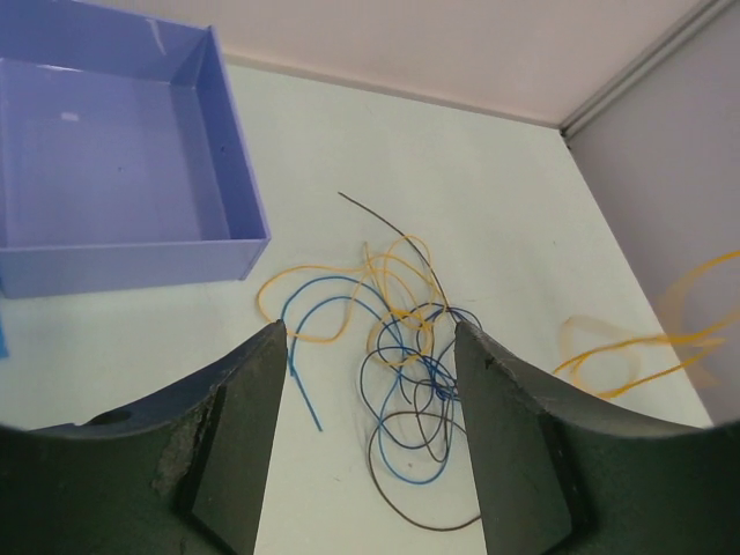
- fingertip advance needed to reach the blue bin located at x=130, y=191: 215 millimeters
